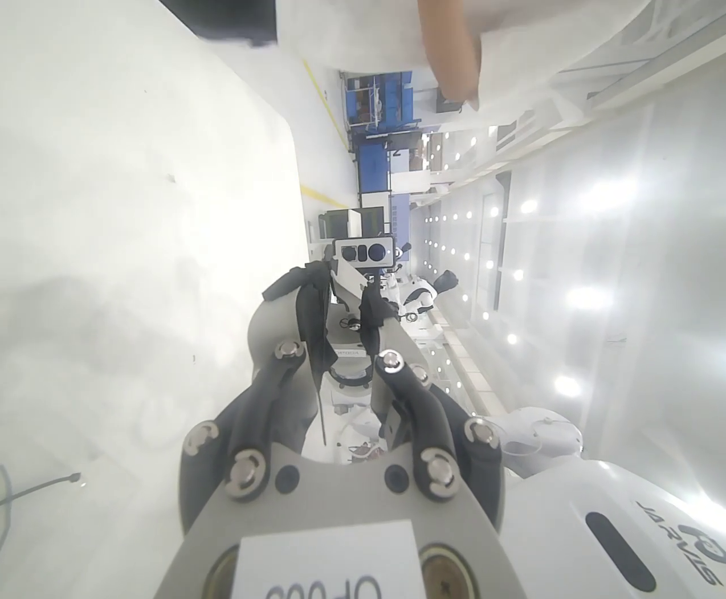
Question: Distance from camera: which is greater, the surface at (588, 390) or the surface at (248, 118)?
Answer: the surface at (588, 390)

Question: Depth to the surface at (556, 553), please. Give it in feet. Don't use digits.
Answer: one foot

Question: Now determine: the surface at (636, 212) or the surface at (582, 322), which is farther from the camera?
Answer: the surface at (582, 322)

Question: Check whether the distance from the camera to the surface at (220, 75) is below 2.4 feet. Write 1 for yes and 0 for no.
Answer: 1

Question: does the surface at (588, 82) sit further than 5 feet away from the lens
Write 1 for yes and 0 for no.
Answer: 1

